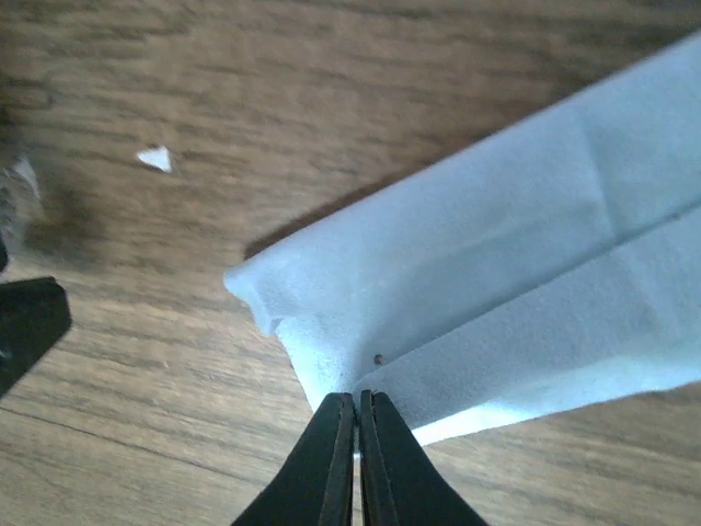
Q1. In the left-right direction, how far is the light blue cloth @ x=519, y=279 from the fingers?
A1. It comes to 3.3 cm right.

